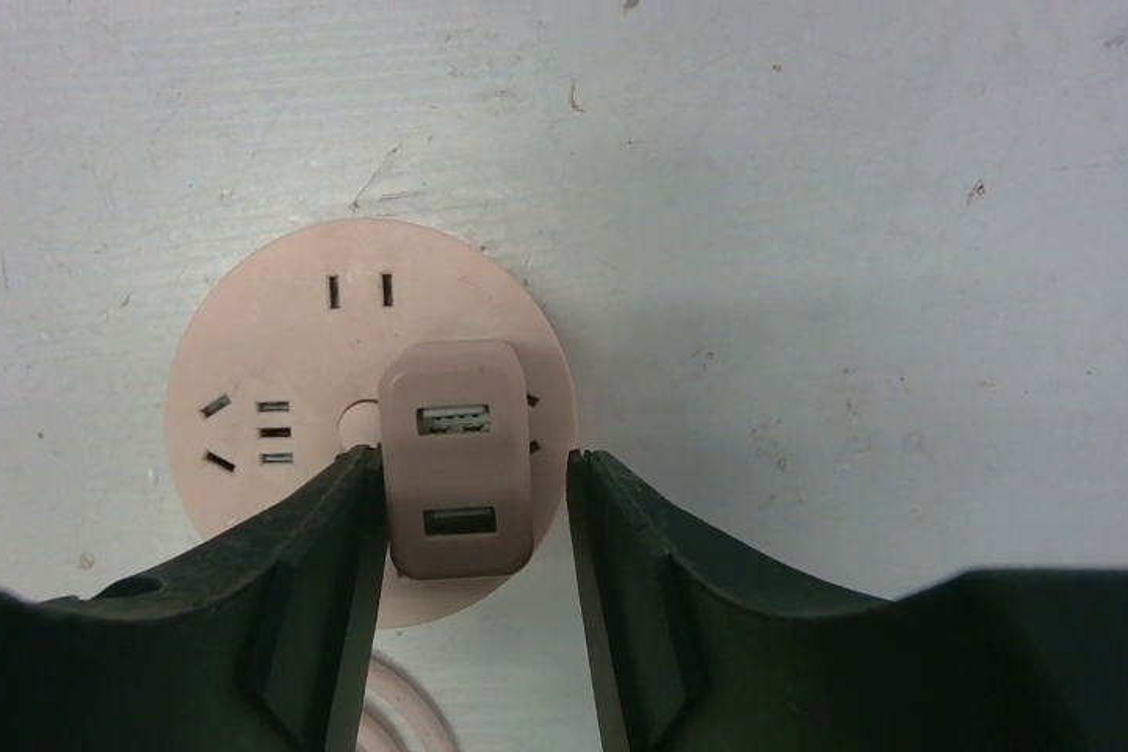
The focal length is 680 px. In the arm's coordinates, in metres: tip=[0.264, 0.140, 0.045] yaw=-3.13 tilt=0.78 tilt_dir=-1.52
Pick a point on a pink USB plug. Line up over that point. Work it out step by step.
Pink USB plug: pixel (455, 455)
Where the gripper would land: (476, 458)
Gap right in the picture: about -0.003 m
Gap up in the picture: about 0.005 m
Picture right, in the arm's axes = (cos(yaw), sin(yaw)) = (cos(-3.13), sin(-3.13)) = (-1.000, -0.012)
Picture up, in the arm's axes = (-sin(yaw), cos(yaw)) = (0.012, -1.000)
Move = gap right * picture right + gap up * picture up = -0.003 * (-1.000, -0.012) + 0.005 * (0.012, -1.000) = (0.003, -0.005) m
Goal = tip + move = (0.264, 0.140) + (0.003, -0.005) = (0.267, 0.135) m
Length of the move = sqrt(0.003^2 + (-0.005)^2) = 0.006 m
Lined up before moving (within 0.02 m)? 0.006 < 0.02, so yes
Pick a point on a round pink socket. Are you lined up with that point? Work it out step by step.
Round pink socket: pixel (270, 347)
Where the gripper would land: (476, 458)
Gap right in the picture: about -0.050 m
Gap up in the picture: about 0.024 m
Picture right, in the arm's axes = (cos(yaw), sin(yaw)) = (cos(-3.13), sin(-3.13)) = (-1.000, -0.012)
Picture up, in the arm's axes = (-sin(yaw), cos(yaw)) = (0.012, -1.000)
Move = gap right * picture right + gap up * picture up = -0.050 * (-1.000, -0.012) + 0.024 * (0.012, -1.000) = (0.050, -0.023) m
Goal = tip + move = (0.264, 0.140) + (0.050, -0.023) = (0.314, 0.117) m
Length of the move = sqrt(0.050^2 + (-0.023)^2) = 0.055 m
Lined up (within 0.02 m)? 0.055 >= 0.02, so no
